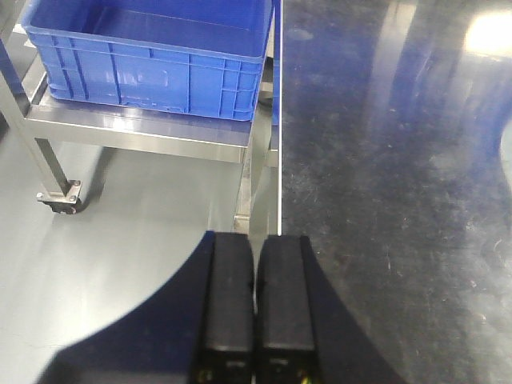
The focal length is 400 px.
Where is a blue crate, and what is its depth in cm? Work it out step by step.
Position in the image: (182, 56)
Opposite edges: (42, 60), (263, 60)
Size in the image = 263 - 42 = 221 px
Real size ≈ 39.8 cm
Depth = focal length * real size / size in the image = 400 * 39.8 / 221 = 72.0 cm
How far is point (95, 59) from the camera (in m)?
0.718
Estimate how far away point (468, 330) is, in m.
0.220
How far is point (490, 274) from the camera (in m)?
0.243
